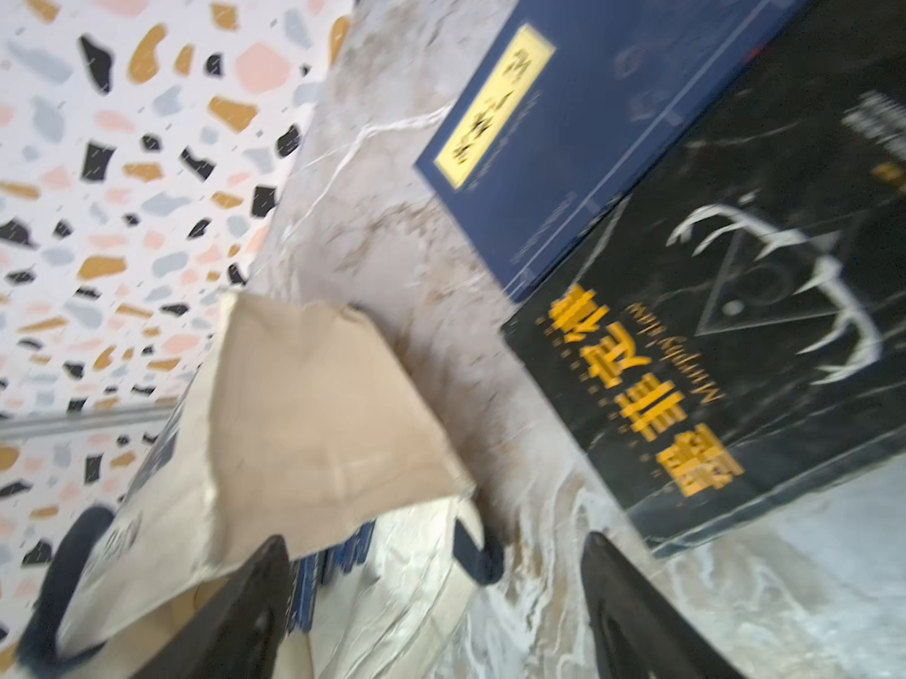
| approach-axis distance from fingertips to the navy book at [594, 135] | 16.5 centimetres. |
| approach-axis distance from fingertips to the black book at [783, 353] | 8.2 centimetres. |
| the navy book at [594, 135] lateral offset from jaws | 8.3 centimetres right. |
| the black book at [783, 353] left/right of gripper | Right. |
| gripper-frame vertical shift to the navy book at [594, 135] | 8.7 centimetres up. |
